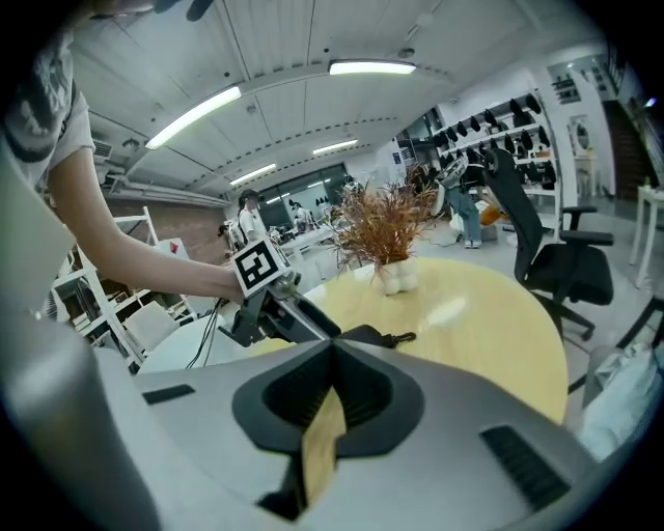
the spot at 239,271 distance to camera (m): 0.192
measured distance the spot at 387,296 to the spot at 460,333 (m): 0.177
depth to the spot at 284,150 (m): 3.149
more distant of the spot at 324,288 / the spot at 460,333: spot at 324,288
